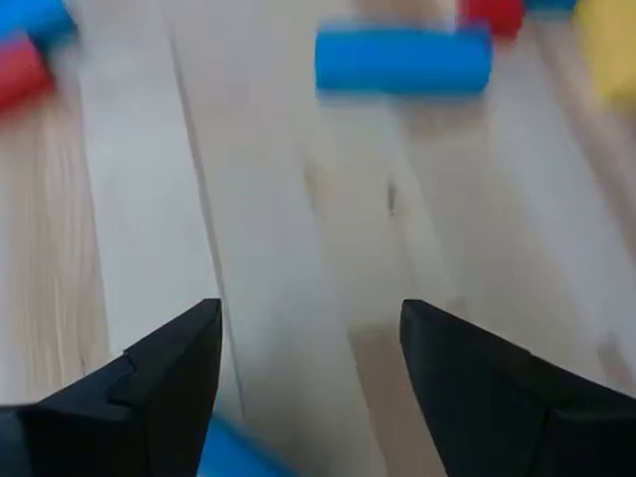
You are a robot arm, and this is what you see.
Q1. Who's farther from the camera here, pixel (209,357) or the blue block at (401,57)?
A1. the blue block at (401,57)

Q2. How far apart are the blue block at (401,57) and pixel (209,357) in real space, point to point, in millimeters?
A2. 158 millimeters

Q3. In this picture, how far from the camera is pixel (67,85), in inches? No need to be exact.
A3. 7 inches

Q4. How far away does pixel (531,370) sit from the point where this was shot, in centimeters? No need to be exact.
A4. 7 centimeters

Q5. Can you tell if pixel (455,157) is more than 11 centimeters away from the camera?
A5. yes

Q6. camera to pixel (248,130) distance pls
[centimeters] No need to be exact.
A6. 19 centimeters

